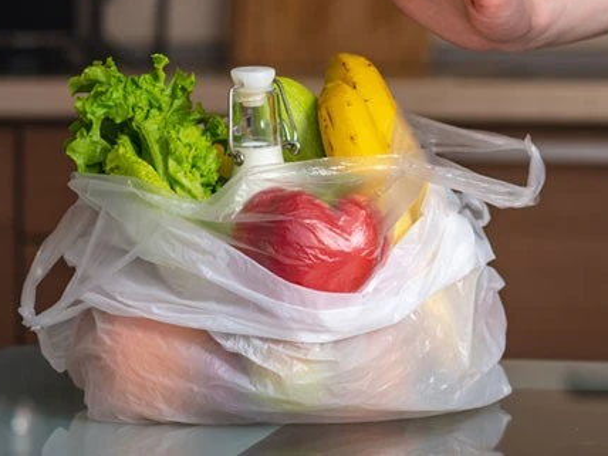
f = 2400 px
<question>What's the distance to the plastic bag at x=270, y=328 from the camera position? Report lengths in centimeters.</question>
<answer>150.8cm</answer>
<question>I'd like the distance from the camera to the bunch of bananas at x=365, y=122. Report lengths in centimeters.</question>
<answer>158.5cm</answer>
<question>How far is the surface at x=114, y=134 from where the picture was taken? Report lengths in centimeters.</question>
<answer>159.6cm</answer>
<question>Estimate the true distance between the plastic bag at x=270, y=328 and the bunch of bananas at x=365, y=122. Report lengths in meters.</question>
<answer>0.159m</answer>
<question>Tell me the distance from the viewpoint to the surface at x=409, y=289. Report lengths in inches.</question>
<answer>60.5in</answer>
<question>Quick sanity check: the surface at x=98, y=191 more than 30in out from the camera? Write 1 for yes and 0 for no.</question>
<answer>1</answer>
